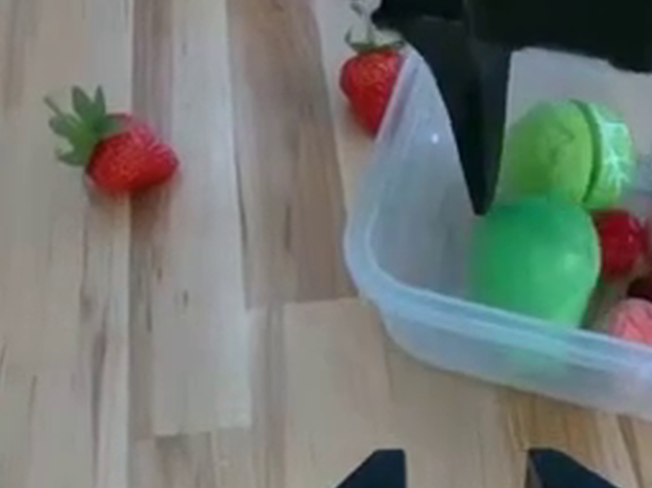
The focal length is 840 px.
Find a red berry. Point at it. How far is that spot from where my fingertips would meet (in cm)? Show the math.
Where the fingertips would meet: pixel (473, 487), depth ≈ 10.9 cm
Red berry: pixel (625, 237), depth ≈ 32.6 cm
Forward = object depth − fingertip depth = 32.6 − 10.9 = 21.7 cm
Right of the fingertips ≈ 8.0 cm
Down from the fingertips ≈ -6.0 cm
Straight-line distance = √(forward² + right² + down²) = √(21.7² + 8.0² + (-6.0)²) = 23.9 cm
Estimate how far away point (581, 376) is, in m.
0.278
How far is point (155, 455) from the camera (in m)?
0.283
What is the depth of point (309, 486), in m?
0.282
